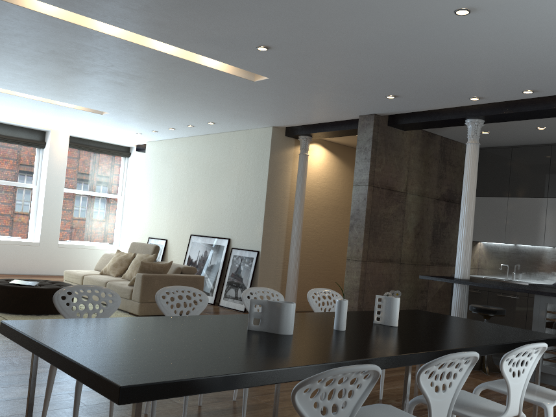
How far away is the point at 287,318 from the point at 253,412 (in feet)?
4.35

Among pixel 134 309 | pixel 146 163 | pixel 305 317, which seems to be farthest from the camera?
pixel 146 163

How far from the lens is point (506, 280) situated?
8650 millimetres

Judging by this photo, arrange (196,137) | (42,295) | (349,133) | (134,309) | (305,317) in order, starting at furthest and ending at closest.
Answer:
(196,137)
(349,133)
(134,309)
(42,295)
(305,317)

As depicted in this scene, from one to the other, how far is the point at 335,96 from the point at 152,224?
5.95 meters

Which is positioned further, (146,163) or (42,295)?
(146,163)

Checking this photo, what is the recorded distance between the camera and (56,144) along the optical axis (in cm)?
1189

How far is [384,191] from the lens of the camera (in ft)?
26.0

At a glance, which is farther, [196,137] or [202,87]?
[196,137]

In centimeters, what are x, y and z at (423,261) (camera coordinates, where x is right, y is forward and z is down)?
(216, 860, 78)

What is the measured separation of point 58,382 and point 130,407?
76cm

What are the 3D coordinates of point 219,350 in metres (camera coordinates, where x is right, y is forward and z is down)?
(-0.25, 2.45, 0.61)

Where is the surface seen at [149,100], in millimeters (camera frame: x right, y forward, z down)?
(-1817, 8121, -1531)

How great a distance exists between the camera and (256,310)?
4.36 meters

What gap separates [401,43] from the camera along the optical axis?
500cm

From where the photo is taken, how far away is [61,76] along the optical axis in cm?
722

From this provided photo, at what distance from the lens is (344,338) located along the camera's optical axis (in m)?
3.08

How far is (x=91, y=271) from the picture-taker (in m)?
9.38

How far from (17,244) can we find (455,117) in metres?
8.73

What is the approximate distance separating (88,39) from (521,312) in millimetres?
6754

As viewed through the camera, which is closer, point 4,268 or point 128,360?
point 128,360

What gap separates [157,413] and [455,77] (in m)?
4.25

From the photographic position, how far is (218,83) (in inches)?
270
